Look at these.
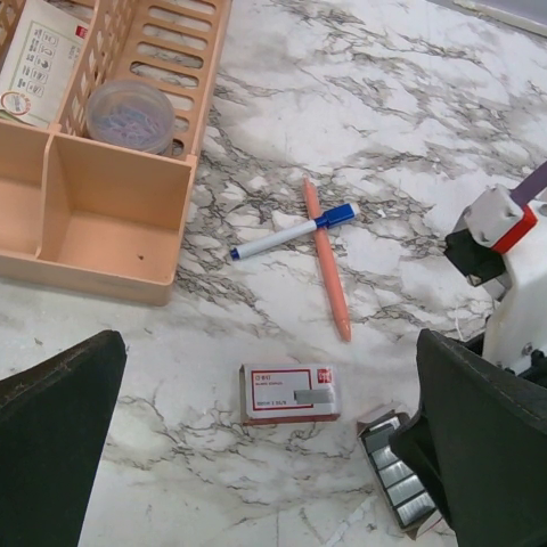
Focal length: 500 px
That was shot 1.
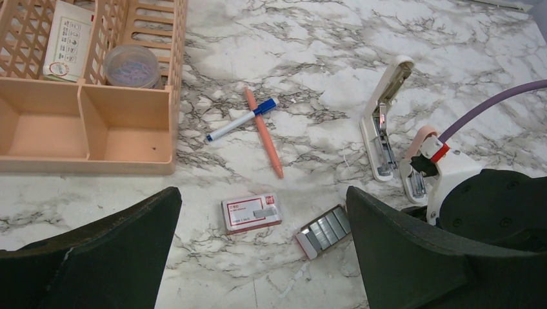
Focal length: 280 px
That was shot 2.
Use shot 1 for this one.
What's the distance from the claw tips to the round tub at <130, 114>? The fingertips are 10.3 inches from the round tub at <130, 114>.
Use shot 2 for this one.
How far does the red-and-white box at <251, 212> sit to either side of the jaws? I'd say 0.8 inches left.
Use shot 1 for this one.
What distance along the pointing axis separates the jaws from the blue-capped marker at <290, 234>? 7.7 inches from the fingertips.
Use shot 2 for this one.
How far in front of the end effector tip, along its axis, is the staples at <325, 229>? 3.1 inches ahead.
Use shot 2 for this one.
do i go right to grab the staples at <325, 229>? yep
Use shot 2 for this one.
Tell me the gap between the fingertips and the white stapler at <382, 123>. Estimated at 12.1 inches.
